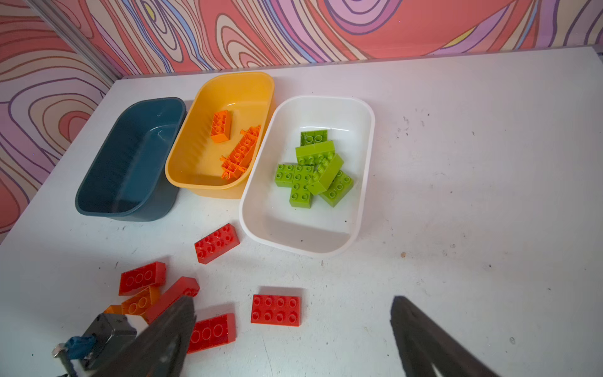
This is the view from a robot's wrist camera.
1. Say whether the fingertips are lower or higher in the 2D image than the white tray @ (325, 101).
lower
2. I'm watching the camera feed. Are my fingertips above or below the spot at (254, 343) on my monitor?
above
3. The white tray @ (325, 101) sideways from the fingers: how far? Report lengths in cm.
right 6.5
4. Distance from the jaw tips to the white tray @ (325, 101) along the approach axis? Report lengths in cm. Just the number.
31.7
